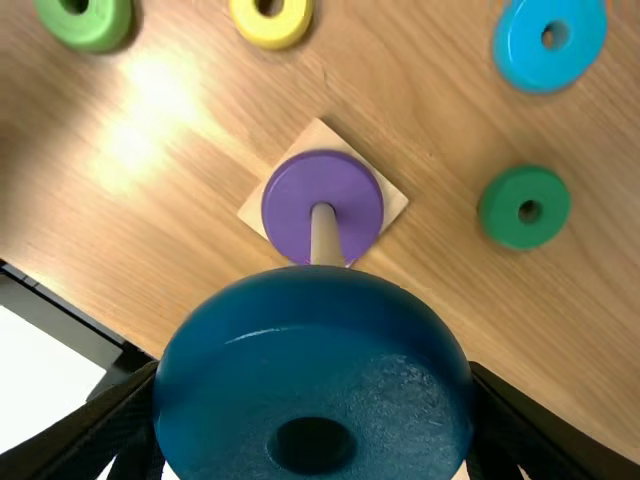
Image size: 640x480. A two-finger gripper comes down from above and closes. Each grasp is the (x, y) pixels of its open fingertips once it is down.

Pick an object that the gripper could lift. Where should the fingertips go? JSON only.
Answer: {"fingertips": [[488, 253], [550, 153]]}

